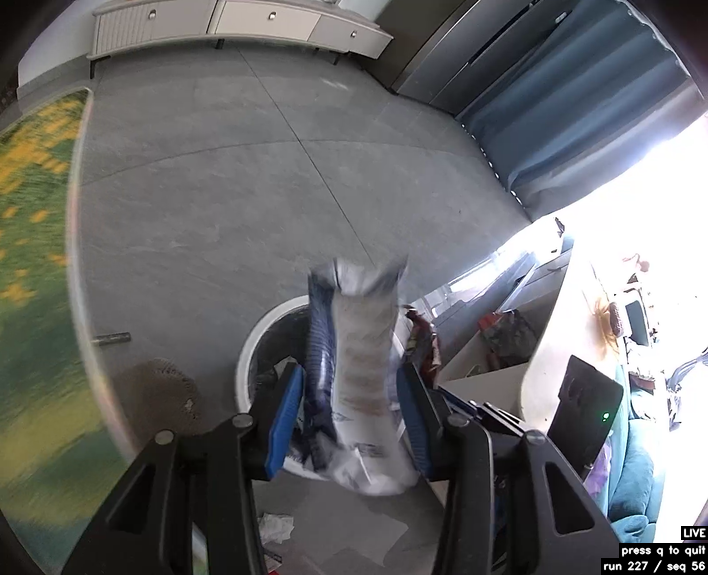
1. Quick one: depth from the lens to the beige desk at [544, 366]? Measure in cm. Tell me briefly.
The beige desk at [544, 366] sits 33.3cm from the camera.
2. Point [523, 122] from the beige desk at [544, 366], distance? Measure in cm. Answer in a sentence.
Going straight from point [523, 122] to the beige desk at [544, 366] covers 211.4cm.
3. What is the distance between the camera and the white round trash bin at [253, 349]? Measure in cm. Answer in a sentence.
Relative to the camera, the white round trash bin at [253, 349] sits at a depth of 29.4cm.
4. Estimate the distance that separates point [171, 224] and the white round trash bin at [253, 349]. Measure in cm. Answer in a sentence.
The distance separating point [171, 224] and the white round trash bin at [253, 349] is roughly 47.5cm.
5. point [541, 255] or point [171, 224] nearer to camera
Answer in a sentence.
Between point [541, 255] and point [171, 224], the one that comes first in depth is point [171, 224].
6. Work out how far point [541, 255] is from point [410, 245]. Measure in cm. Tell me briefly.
Between point [541, 255] and point [410, 245], the distance is 150.3cm.
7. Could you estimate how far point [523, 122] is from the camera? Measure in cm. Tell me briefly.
Point [523, 122] is at a depth of 145.2cm.
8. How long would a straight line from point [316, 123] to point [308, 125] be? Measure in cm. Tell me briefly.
Point [308, 125] lies at a distance from point [316, 123] of about 5.0cm.
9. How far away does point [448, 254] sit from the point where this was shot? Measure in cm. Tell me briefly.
The estimated depth of point [448, 254] from the camera is 102.4cm.
